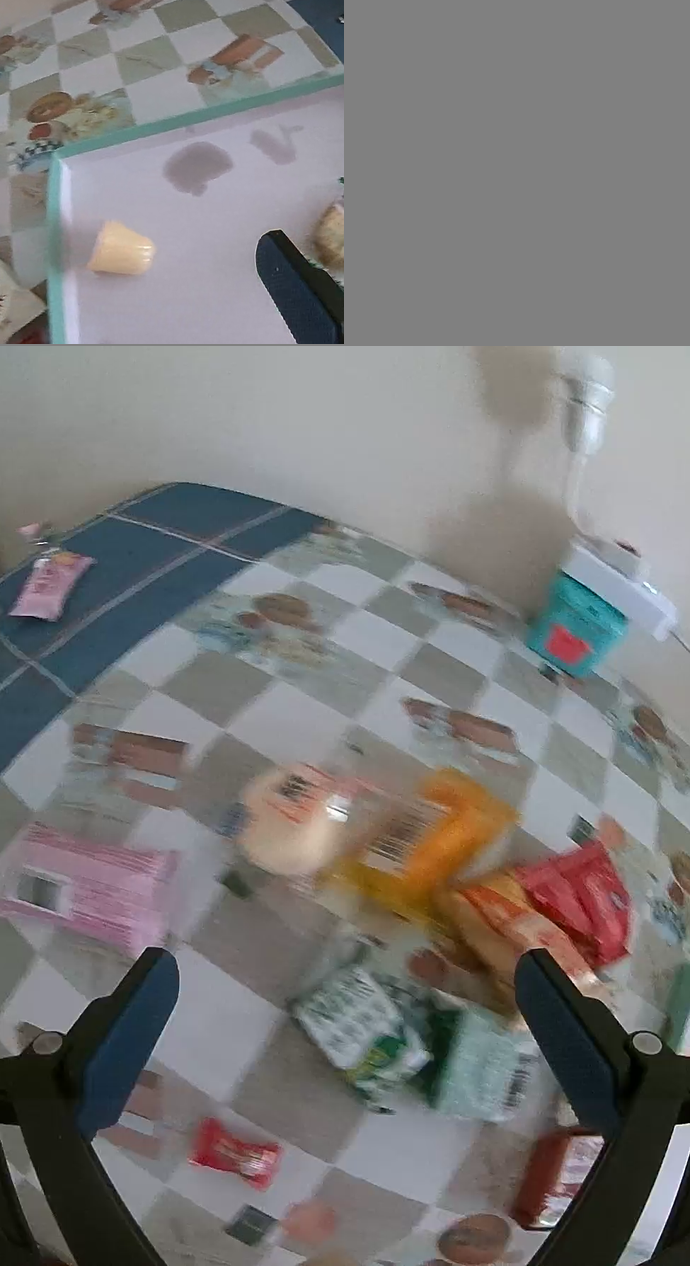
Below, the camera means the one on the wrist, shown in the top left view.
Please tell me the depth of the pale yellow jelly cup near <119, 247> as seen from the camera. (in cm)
Its depth is about 21.4 cm.
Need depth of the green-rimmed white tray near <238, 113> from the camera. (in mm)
The depth is 273 mm.
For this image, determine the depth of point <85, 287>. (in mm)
Looks like 234 mm.
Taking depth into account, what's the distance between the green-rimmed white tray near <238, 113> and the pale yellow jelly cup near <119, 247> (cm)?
Around 14.5 cm.
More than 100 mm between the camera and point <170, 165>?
Yes
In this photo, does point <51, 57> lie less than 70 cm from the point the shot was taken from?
Yes
